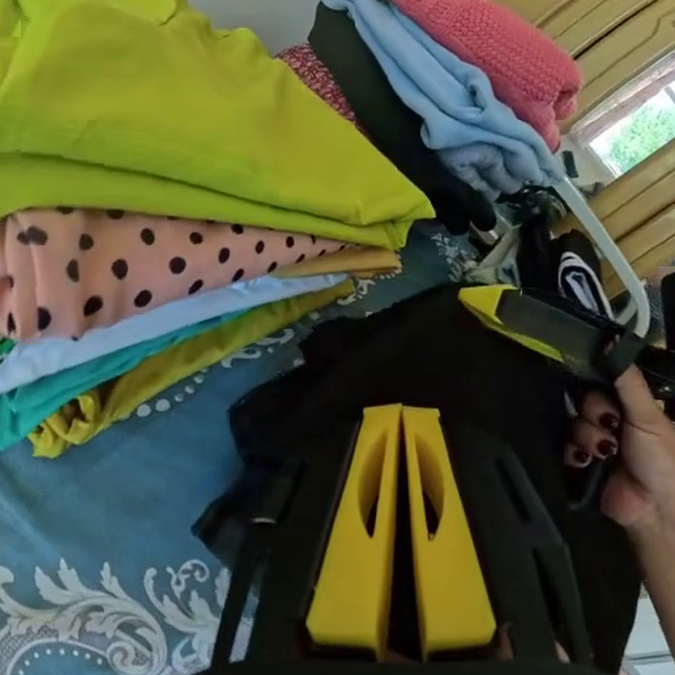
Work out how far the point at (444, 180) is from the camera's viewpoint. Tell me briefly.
It's about 21.6 inches away.
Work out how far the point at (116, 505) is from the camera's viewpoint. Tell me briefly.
It's about 9.9 inches away.
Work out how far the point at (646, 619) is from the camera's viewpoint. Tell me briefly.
It's about 40.2 inches away.
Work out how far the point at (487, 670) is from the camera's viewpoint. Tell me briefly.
It's about 1.5 inches away.
